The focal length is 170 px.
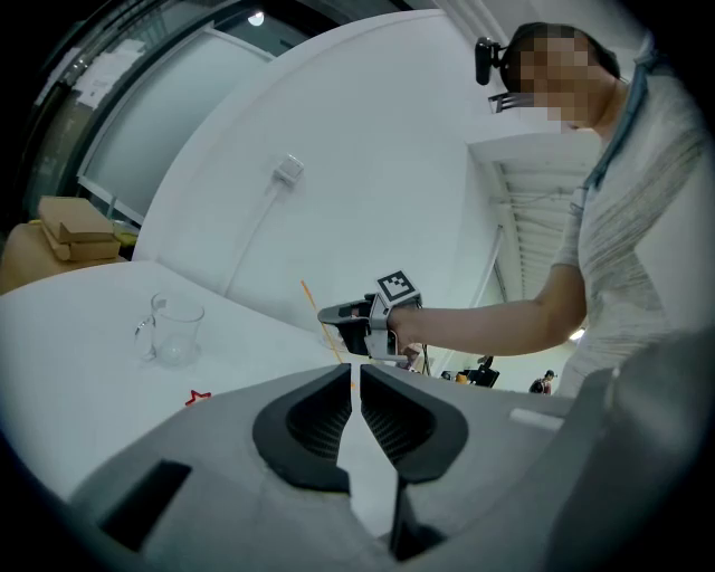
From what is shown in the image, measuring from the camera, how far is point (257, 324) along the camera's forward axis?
46.0cm

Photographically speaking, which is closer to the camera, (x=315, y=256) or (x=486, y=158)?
(x=315, y=256)

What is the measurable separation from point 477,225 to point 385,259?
1095 millimetres

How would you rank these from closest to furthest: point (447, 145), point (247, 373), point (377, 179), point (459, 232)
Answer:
point (247, 373)
point (377, 179)
point (447, 145)
point (459, 232)

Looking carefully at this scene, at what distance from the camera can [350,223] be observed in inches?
27.50

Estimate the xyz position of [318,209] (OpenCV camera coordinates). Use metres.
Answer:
(-0.153, -0.288, 0.619)

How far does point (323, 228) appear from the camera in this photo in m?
0.65

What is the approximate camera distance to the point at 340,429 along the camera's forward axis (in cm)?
8.9

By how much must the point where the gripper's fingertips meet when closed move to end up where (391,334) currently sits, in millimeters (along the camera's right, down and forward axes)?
(49, 35, 168)

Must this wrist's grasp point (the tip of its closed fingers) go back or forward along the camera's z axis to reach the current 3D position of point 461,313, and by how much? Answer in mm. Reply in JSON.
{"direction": "forward", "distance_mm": 130}

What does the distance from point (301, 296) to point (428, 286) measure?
825 millimetres

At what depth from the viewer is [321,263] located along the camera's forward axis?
26.83 inches

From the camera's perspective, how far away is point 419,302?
11.50 inches

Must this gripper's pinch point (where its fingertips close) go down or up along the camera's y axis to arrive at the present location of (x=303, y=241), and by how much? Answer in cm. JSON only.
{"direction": "up", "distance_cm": 21.3}

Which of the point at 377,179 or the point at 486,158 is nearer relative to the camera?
the point at 377,179

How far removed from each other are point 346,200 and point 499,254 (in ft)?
8.24

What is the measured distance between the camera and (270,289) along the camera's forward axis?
1.987 feet

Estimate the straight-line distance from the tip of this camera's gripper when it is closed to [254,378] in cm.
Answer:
28.6

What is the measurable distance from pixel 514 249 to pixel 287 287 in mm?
2692

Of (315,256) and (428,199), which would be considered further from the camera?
(428,199)

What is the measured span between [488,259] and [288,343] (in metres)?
2.07

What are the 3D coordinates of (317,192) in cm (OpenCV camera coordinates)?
(-15.6, -35.1, 59.8)

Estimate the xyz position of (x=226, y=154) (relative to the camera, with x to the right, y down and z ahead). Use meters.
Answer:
(-0.442, -0.431, 0.395)

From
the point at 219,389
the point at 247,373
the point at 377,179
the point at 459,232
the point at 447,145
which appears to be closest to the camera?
the point at 219,389

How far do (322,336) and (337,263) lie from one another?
1.036 ft

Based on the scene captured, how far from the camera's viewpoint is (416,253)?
3.096 ft

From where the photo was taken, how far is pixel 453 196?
3.278 ft
